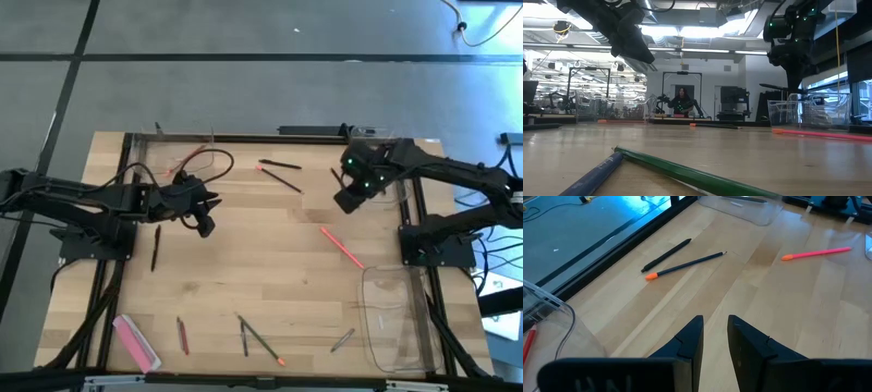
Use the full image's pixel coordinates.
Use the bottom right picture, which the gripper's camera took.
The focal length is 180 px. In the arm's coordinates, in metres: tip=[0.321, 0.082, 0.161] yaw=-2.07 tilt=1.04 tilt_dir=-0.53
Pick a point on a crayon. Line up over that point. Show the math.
Crayon: pixel (816, 253)
Spot straight below the gripper: (701, 388)
Gap right in the picture ≈ 0.264 m
Gap up in the picture ≈ 0.272 m
Picture right, in the arm's axes = (cos(yaw), sin(yaw)) = (cos(-2.07), sin(-2.07)) = (-0.479, -0.878)
Picture up, in the arm's axes = (-sin(yaw), cos(yaw)) = (0.878, -0.479)
Move = gap right × picture right + gap up × picture up = 0.264 × (-0.479, -0.878) + 0.272 × (0.878, -0.479) = (0.112, -0.362) m
Goal = tip + move = (0.321, 0.082) + (0.112, -0.362) = (0.433, -0.280) m
Distance to move = √(0.112² + (-0.362)²) = 0.379 m
Lined up already (within 0.02 m)? 0.379 ≥ 0.02, so no
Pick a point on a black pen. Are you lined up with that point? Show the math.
Black pen: pixel (665, 254)
Spot straight below the gripper: (701, 388)
Gap right in the picture ≈ -0.077 m
Gap up in the picture ≈ 0.263 m
Picture right, in the arm's axes = (cos(yaw), sin(yaw)) = (cos(-2.07), sin(-2.07)) = (-0.479, -0.878)
Picture up, in the arm's axes = (-sin(yaw), cos(yaw)) = (0.878, -0.479)
Move = gap right × picture right + gap up × picture up = -0.077 × (-0.479, -0.878) + 0.263 × (0.878, -0.479) = (0.268, -0.058) m
Goal = tip + move = (0.321, 0.082) + (0.268, -0.058) = (0.589, 0.024) m
Distance to move = √(0.268² + (-0.058)²) = 0.274 m
Lined up (within 0.02 m)? 0.274 ≥ 0.02, so no
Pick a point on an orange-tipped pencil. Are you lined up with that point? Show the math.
Orange-tipped pencil: pixel (686, 265)
Spot straight below the gripper: (701, 388)
Gap right in the picture ≈ -0.029 m
Gap up in the picture ≈ 0.233 m
Picture right, in the arm's axes = (cos(yaw), sin(yaw)) = (cos(-2.07), sin(-2.07)) = (-0.479, -0.878)
Picture up, in the arm's axes = (-sin(yaw), cos(yaw)) = (0.878, -0.479)
Move = gap right × picture right + gap up × picture up = -0.029 × (-0.479, -0.878) + 0.233 × (0.878, -0.479) = (0.218, -0.086) m
Goal = tip + move = (0.321, 0.082) + (0.218, -0.086) = (0.539, -0.004) m
Distance to move = √(0.218² + (-0.086)²) = 0.234 m
Lined up (within 0.02 m)? 0.234 ≥ 0.02, so no
